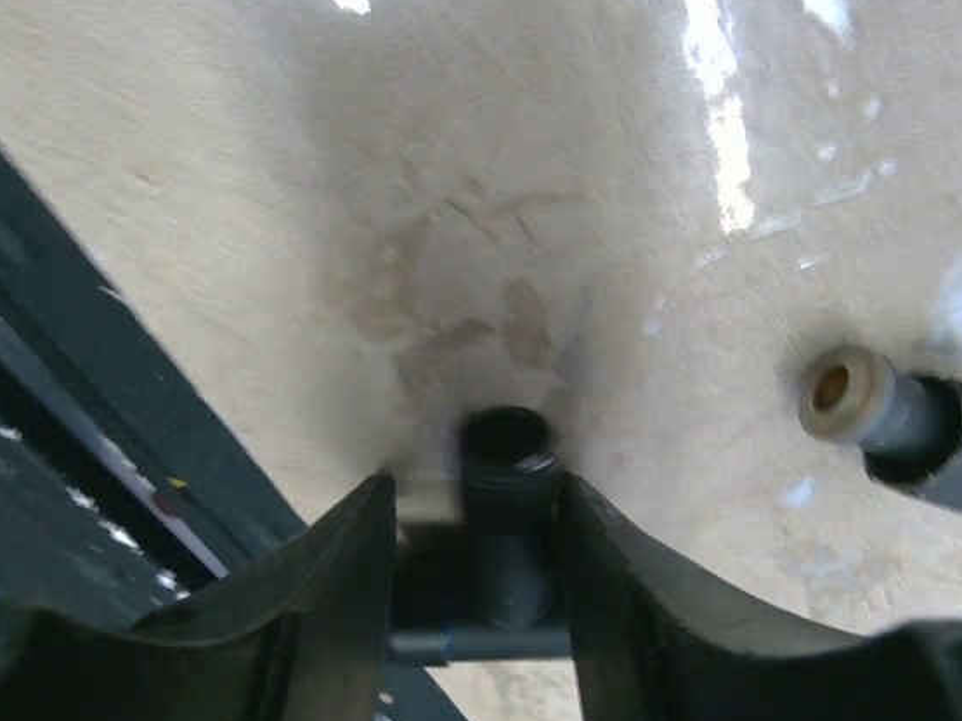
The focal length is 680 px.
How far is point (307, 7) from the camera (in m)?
0.09
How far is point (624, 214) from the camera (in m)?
0.11
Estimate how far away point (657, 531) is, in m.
0.16
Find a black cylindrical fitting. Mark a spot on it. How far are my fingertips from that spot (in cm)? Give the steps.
Where the fingertips would meet: pixel (475, 489), depth ≈ 14.9 cm
Black cylindrical fitting: pixel (512, 474), depth ≈ 13.0 cm
Forward = object depth - fingertip depth = 13.0 - 14.9 = -1.9 cm
Right of the fingertips ≈ 0.7 cm
Down from the fingertips ≈ -0.5 cm
Distance = √(forward² + right² + down²) = √((-1.9)² + 0.7² + (-0.5)²) = 2.1 cm
